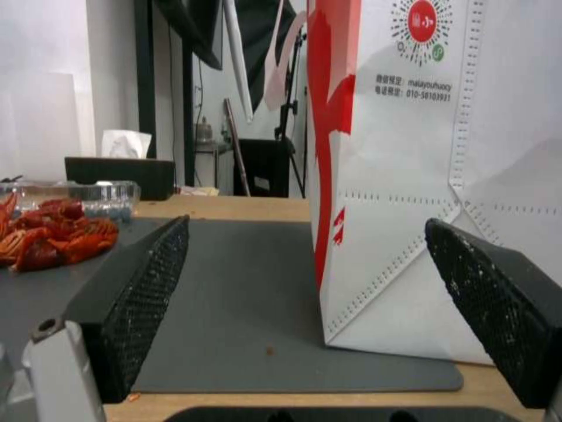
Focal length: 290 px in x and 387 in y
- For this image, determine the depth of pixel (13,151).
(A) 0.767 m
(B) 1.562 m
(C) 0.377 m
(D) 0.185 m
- A
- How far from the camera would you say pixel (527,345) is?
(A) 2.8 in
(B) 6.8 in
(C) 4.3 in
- A
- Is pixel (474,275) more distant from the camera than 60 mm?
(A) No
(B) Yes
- B
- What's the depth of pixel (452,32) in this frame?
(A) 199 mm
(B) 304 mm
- A
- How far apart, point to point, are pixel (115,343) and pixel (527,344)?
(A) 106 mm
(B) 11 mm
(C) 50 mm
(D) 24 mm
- A
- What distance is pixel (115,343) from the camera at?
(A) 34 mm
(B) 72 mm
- B
